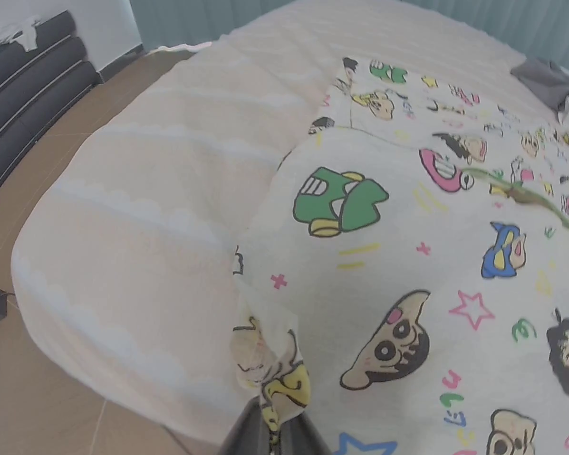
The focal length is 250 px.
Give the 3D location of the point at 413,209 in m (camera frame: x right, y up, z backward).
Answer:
(0.073, 0.012, -0.132)

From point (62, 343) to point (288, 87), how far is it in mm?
291

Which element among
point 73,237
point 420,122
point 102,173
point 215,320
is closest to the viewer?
point 215,320

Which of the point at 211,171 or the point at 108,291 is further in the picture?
the point at 211,171

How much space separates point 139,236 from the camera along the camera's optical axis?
0.130 m

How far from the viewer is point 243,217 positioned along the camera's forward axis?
0.142 metres

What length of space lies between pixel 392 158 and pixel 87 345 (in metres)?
0.222

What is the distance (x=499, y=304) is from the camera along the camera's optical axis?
0.327ft

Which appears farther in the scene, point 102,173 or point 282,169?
point 102,173

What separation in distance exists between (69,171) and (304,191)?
215 mm

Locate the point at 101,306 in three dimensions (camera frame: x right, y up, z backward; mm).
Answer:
(-104, -41, -112)

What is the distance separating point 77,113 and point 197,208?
1661 mm

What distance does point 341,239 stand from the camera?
11.6cm

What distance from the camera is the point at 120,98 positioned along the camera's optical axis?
1.202 m

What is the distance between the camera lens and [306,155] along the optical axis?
0.148 metres

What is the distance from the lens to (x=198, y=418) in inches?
3.92

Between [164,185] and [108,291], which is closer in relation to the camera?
[108,291]

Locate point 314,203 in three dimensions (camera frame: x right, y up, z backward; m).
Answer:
(0.015, 0.012, -0.128)

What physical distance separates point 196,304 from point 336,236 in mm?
76

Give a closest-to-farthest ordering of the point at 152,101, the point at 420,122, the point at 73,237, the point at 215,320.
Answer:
the point at 215,320
the point at 73,237
the point at 420,122
the point at 152,101

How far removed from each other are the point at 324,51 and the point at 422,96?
0.490 feet

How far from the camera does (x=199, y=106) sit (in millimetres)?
221

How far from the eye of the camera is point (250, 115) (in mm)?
208
